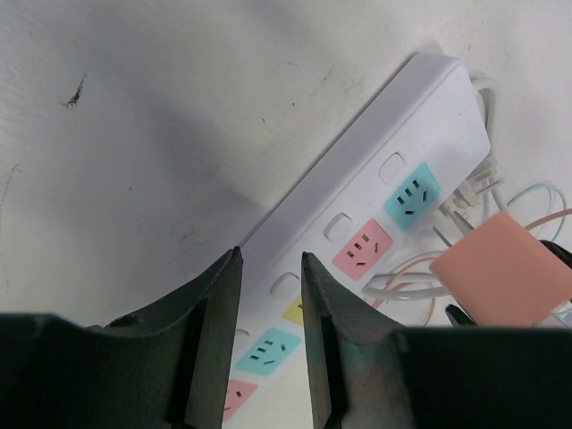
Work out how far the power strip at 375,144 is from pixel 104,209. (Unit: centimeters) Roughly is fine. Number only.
13

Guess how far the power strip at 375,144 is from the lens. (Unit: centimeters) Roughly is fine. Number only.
17

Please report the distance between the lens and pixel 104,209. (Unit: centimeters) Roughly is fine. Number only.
15

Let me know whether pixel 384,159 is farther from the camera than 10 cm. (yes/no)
Yes.

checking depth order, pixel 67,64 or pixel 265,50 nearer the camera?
pixel 67,64

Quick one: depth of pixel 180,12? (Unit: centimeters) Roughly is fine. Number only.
13

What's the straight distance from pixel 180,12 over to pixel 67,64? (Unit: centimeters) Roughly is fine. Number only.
4

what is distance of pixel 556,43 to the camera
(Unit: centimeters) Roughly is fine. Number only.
24

